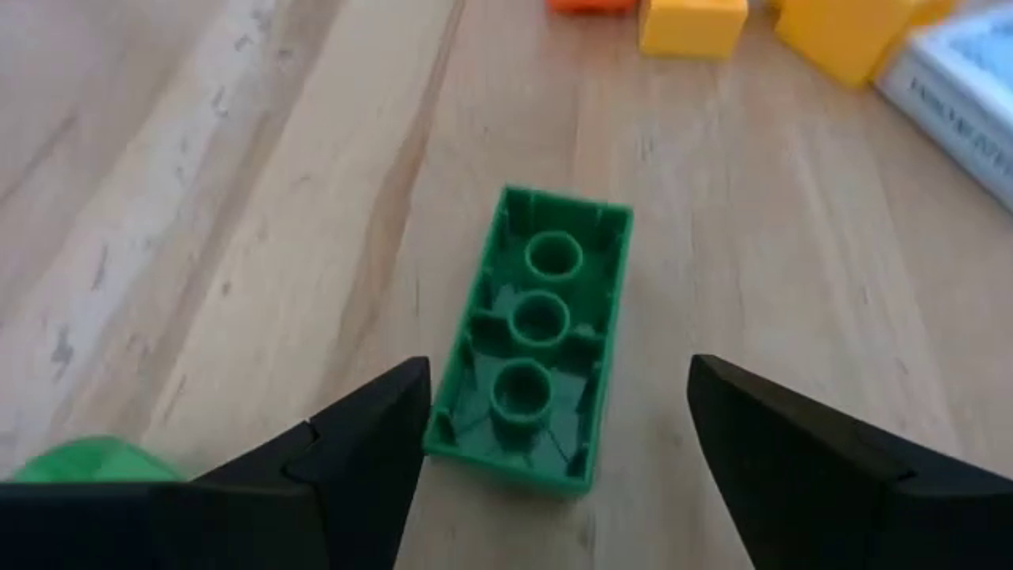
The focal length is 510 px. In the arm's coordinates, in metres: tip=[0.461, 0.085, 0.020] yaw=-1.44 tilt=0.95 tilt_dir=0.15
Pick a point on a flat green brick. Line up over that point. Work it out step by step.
Flat green brick: at (535, 341)
Spot straight below the gripper: (558, 374)
Error right in the image: about -0.005 m
Error up in the image: about 0.008 m
Image right, in the arm's axes = (cos(yaw), sin(yaw)) = (cos(-1.44), sin(-1.44)) = (0.130, -0.991)
Image up, in the arm's axes = (-sin(yaw), cos(yaw)) = (0.991, 0.130)
Move = error right * image right + error up * image up = -0.005 * (0.130, -0.991) + 0.008 * (0.991, 0.130) = (0.007, 0.006) m
Target = tip + move = (0.461, 0.085) + (0.007, 0.006) = (0.468, 0.091) m
Distance to move = sqrt(0.007^2 + 0.006^2) = 0.009 m
Lined up before moving (within 0.02 m)? 0.009 < 0.02, so yes
